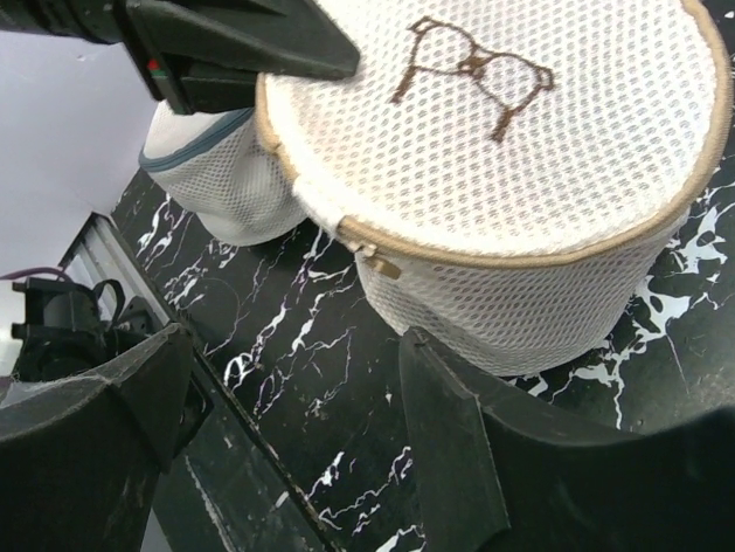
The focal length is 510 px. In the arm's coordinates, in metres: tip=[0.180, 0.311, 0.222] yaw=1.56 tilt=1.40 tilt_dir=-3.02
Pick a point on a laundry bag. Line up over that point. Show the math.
Laundry bag: pixel (501, 165)
Where the gripper would land: (517, 434)
Error right in the image: about 0.060 m (measured parallel to the ground, though from here the point appears left of the landing spot)
Error up in the image: about 0.057 m
Image right, in the arm's axes = (cos(yaw), sin(yaw)) = (cos(1.56), sin(1.56)) = (0.011, 1.000)
Image up, in the arm's axes = (-sin(yaw), cos(yaw)) = (-1.000, 0.011)
Move = error right * image right + error up * image up = 0.060 * (0.011, 1.000) + 0.057 * (-1.000, 0.011) = (-0.056, 0.061) m
Target = tip + move = (0.180, 0.311) + (-0.056, 0.061) = (0.124, 0.372) m
Distance to move = sqrt((-0.056)^2 + 0.061^2) = 0.083 m
Already lined up (within 0.02 m)? 0.083 >= 0.02, so no
